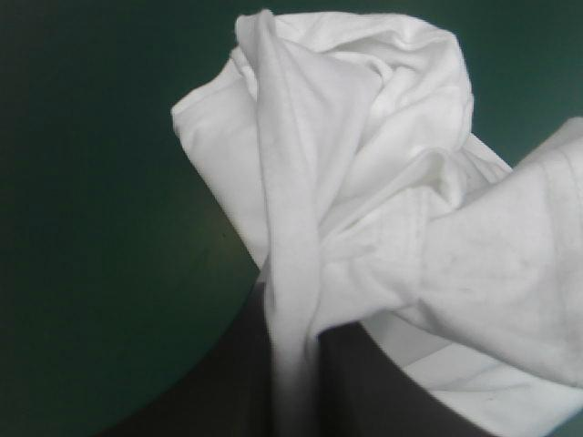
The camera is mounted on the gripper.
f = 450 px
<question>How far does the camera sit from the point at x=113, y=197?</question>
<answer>35.1 cm, roughly.</answer>
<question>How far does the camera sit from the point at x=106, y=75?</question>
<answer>38.4 cm, roughly.</answer>
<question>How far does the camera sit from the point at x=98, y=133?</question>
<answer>37.0 cm, roughly.</answer>
